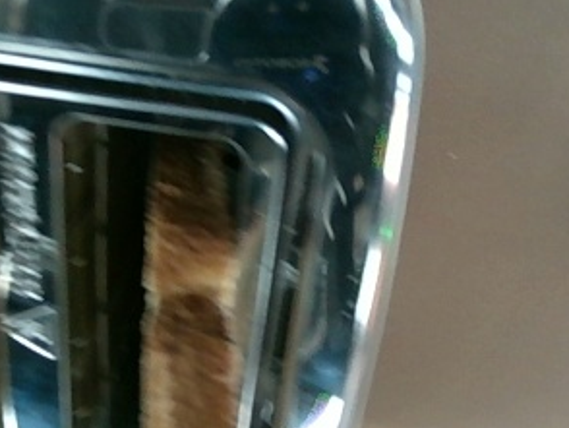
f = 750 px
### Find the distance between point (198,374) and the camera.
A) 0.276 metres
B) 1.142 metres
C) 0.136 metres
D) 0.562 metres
C)

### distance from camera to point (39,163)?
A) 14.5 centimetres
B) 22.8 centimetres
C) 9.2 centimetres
A)

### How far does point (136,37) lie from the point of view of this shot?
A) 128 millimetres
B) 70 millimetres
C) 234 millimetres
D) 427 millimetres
A)

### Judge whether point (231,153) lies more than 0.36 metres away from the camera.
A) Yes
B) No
B)

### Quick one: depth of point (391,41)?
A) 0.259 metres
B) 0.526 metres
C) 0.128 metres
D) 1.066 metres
C)

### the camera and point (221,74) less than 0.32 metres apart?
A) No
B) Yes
B)

